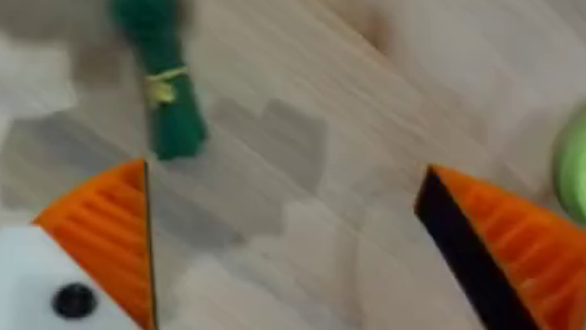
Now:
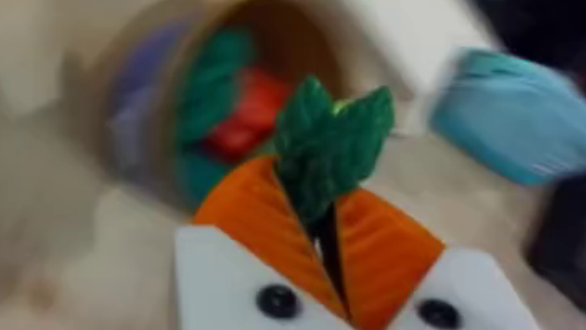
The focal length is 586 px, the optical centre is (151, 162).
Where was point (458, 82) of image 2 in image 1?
out of view
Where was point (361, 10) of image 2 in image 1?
out of view
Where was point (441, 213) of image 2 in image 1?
out of view
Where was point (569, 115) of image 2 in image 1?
out of view
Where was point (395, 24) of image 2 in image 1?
out of view
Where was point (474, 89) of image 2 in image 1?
out of view
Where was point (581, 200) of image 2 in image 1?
out of view
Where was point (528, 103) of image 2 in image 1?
out of view
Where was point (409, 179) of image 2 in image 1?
out of view
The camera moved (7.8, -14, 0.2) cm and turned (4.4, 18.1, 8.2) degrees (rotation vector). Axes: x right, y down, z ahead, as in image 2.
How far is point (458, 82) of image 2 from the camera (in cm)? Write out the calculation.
Match in image 1: out of view, so can't triangulate
Depth by eye ≈ 51.5 cm
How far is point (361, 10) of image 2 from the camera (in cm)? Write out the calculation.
Match in image 1: out of view, so can't triangulate
Depth by eye ≈ 41.7 cm
